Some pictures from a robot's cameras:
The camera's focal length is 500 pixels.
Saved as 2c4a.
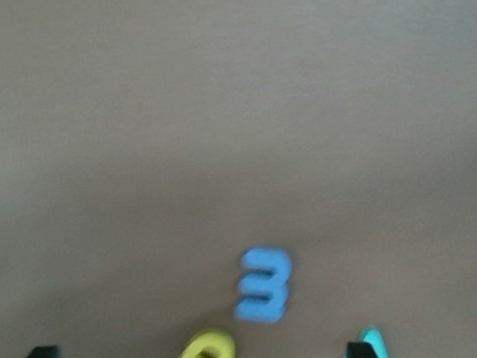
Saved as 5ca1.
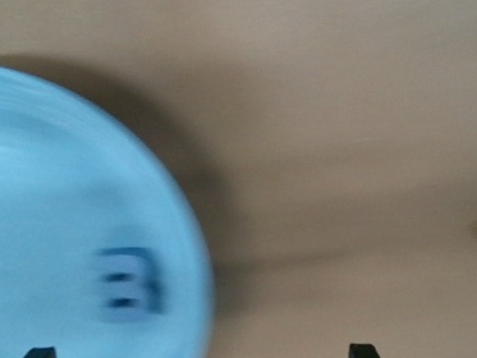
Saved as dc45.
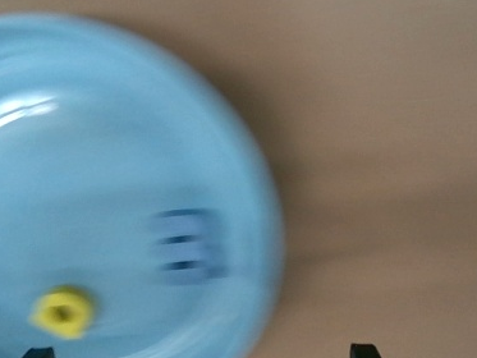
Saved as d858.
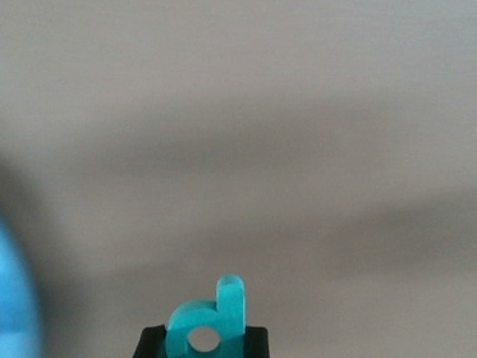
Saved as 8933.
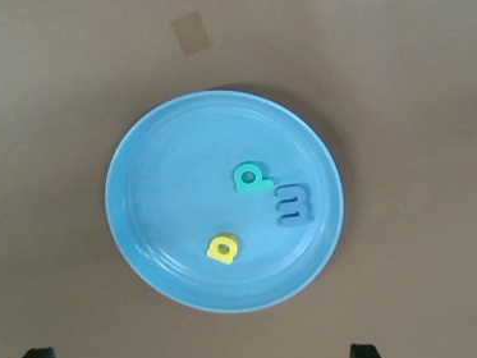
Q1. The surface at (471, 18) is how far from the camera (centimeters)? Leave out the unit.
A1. 37.0

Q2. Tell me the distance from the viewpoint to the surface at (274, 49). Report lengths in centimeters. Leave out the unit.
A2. 38.9

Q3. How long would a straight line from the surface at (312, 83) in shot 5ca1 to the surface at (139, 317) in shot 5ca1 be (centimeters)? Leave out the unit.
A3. 13.4

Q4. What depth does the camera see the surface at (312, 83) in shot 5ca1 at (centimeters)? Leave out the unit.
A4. 20.7

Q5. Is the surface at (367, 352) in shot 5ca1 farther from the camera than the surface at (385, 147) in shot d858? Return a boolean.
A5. false

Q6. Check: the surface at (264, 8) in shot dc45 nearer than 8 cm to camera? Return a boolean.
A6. false

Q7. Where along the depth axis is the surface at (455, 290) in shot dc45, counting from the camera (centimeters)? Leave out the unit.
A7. 24.1

